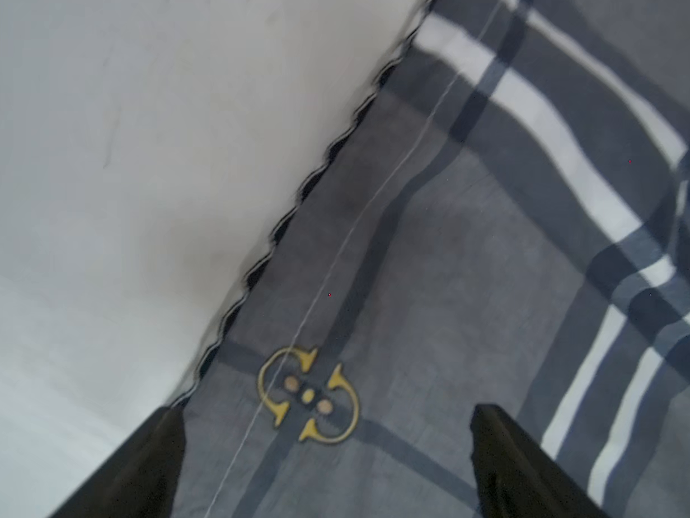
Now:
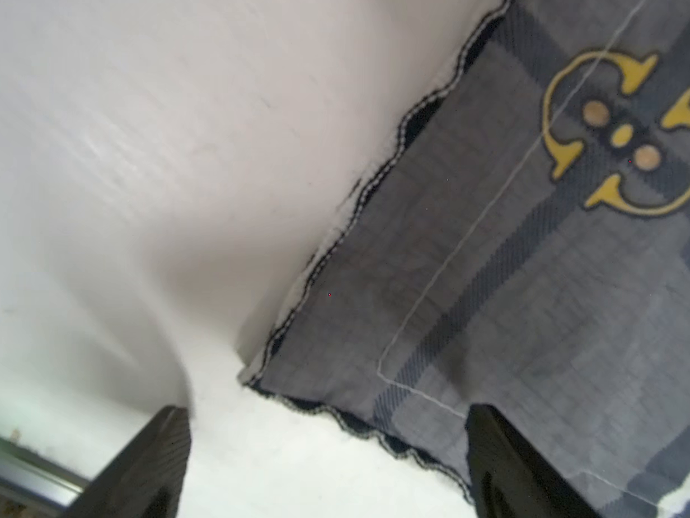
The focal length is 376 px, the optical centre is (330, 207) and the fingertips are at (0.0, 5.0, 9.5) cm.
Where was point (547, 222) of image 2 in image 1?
[280, 453]
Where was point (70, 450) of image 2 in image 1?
out of view
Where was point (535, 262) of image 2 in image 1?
[278, 483]
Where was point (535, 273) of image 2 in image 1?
[280, 490]
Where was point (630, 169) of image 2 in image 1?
[318, 414]
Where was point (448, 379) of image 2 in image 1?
out of view
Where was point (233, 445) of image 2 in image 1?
out of view
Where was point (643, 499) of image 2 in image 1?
out of view
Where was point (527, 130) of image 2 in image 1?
[251, 402]
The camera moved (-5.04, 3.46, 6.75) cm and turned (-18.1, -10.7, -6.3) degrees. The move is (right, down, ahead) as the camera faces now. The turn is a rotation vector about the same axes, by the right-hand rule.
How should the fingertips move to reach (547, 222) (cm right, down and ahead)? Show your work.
Same point in image 1: (280, 453)
Lens distortion: small
Without the rotation = (280, 453) rotated by (18.1, 10.7, 6.3) degrees = (336, 305)
Shift in x = 336 - 547 = -211 px
Pixels from centre = 336 - 330 = 6 px
Depth = (focal length * move right - pixels from centre * move ahead) / shift = (376 * (-5.04) - 6 * 6.75) / (-211) = (-1895.04 - 40.5) / (-211) = -1935.54 / (-211) = 9.2 cm
Right of the camera = (x - centre x) * depth / focal length = (547 - 330) * 9.2 / 376 = 5.3 cm
Down from the camera = (y - centre y) * depth / focal length = (222 - 207) * 9.2 / 376 = 0.4 cm
From the fingertips = (right, down, depth) - fingertips = (5.3, 0.4, 9.2) - (0.0, 5.0, 9.5) = (5.3, -4.6, -0.3) cm
Is that point where the fingertips would close? no
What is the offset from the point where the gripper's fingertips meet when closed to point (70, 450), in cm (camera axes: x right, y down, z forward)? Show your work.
Same point in image 1: out of view, so can't triangulate
Depth by eye: about 9.9 cm
Right of the camera: about -6.9 cm
Down from the camera: about 6.0 cm
From the fingertips = (right, down, depth) - fingertips = (-6.9, 6.0, 9.9) - (0.0, 5.0, 9.5) = (-6.9, 1.0, 0.4) cm
Is that point where the fingertips would close? no
